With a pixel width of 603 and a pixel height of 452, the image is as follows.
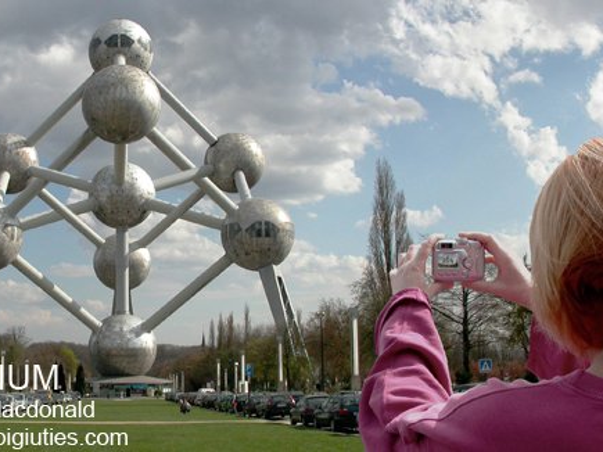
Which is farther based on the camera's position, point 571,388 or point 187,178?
point 187,178

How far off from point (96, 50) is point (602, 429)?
36.6 m

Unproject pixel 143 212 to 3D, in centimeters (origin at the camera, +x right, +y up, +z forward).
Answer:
(-579, 48, 3687)

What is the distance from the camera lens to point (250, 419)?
3835 centimetres

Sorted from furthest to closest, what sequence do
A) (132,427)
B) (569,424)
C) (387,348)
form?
(132,427)
(387,348)
(569,424)

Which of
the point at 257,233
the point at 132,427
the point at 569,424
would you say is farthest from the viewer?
the point at 257,233

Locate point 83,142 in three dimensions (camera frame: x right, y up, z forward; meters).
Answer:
(-8.30, 3.20, 38.34)

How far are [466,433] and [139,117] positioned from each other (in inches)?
1280

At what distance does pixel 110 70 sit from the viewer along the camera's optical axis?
3330 centimetres

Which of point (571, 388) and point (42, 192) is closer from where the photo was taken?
point (571, 388)

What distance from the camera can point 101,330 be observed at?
121 ft

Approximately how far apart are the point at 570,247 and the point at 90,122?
33043mm

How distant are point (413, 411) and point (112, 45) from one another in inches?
1428

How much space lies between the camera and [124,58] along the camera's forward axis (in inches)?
1434

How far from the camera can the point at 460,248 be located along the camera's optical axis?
1.64m

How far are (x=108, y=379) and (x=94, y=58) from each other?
1194 centimetres

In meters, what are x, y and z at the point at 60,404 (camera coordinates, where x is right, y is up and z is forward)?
(-15.86, -11.72, 66.13)

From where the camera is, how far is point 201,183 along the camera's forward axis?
125ft

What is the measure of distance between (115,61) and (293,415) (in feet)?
47.0

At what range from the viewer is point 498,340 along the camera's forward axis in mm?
42631

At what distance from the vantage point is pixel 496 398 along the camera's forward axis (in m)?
1.24

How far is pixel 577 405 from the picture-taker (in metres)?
1.21

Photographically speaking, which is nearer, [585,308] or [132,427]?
[585,308]
